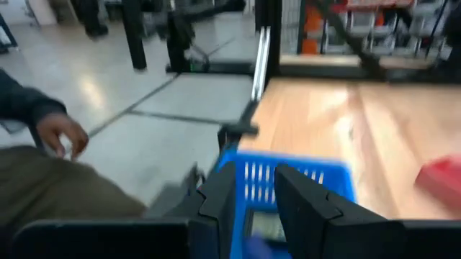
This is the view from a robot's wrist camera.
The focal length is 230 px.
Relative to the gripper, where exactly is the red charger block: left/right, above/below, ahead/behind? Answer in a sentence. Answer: I'd say 7.5 inches to the right, 2.6 inches down and 3.9 inches forward.
